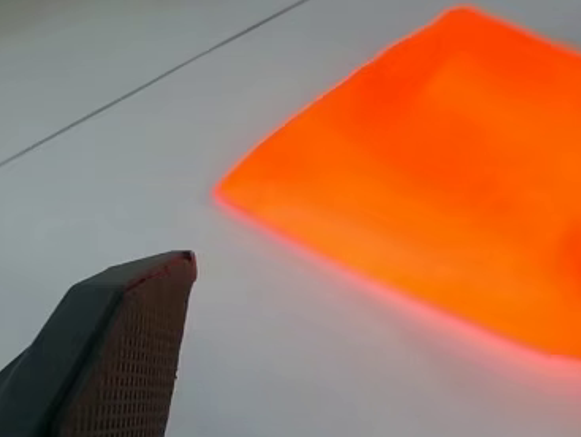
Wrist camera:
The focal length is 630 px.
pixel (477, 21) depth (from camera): 0.27 meters
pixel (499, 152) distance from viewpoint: 0.22 meters
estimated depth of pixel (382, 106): 0.24 meters
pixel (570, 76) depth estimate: 0.24 meters
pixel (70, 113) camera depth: 0.27 meters
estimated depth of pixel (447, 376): 0.18 meters
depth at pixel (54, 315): 0.08 meters
